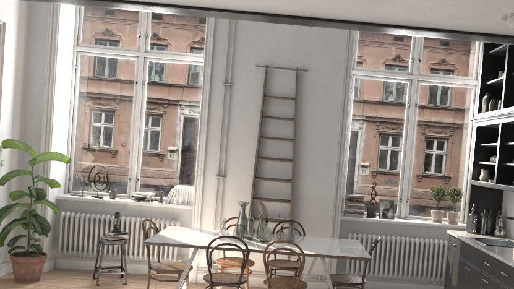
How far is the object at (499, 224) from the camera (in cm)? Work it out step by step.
Opposite edges: (500, 211), (496, 236)
True size ≈ 30.7 cm
Size in the image = √((500 - 496)² + (236 - 211)²) = 25 px
Focal length ≈ 550 px
Distance = focal length · true size / size in the image = 550 · 30.7 / 25 = 675.4 cm
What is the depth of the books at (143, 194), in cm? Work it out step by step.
Opposite edges: (131, 194), (155, 195)
True size ≈ 30.7 cm
Size in the image = √((155 - 131)² + (195 - 194)²) = 24 px
Distance = focal length · true size / size in the image = 550 · 30.7 / 24 = 703.5 cm
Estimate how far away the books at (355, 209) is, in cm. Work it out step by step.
Opposite edges: (344, 210), (364, 210)
True size ≈ 26.4 cm
Size in the image = 364 - 344 = 20 px
Distance = focal length · true size / size in the image = 550 · 26.4 / 20 = 726.0 cm
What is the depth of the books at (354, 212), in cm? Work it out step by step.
Opposite edges: (344, 211), (364, 212)
True size ≈ 26.5 cm
Size in the image = √((364 - 344)² + (212 - 211)²) = 20 px
Distance = focal length · true size / size in the image = 550 · 26.5 / 20 = 728.8 cm
